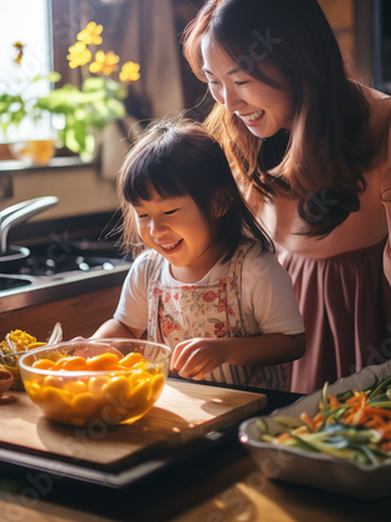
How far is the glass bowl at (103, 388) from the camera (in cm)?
102.6
